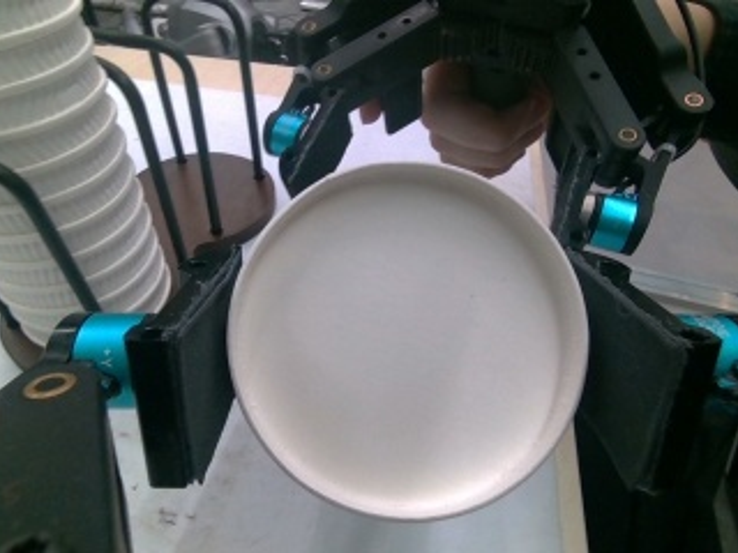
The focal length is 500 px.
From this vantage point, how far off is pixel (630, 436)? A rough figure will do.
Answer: 8 cm
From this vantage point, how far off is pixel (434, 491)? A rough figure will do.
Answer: 8 cm
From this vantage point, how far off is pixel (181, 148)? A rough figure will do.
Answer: 37 cm
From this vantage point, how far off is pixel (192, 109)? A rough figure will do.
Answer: 26 cm
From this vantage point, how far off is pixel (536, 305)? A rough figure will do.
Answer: 9 cm
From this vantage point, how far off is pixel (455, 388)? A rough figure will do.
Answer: 8 cm
